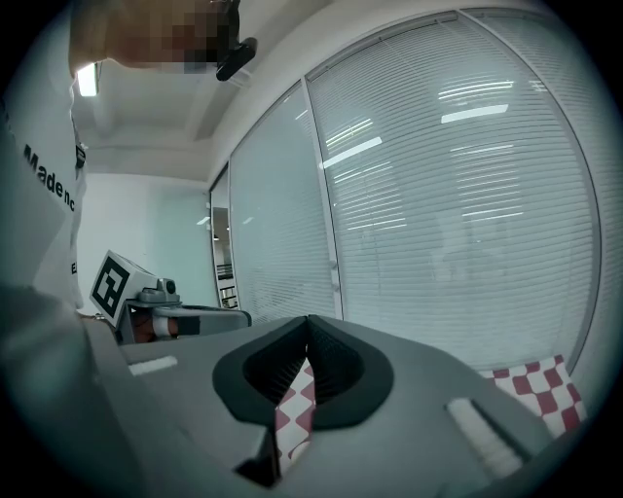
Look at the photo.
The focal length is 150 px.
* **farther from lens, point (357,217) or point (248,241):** Point (248,241)
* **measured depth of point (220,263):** 236.1 cm
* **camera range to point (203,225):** 204.8 cm
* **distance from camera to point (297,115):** 73.5 cm
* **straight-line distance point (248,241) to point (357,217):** 91.6 cm
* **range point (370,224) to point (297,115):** 81.9 cm
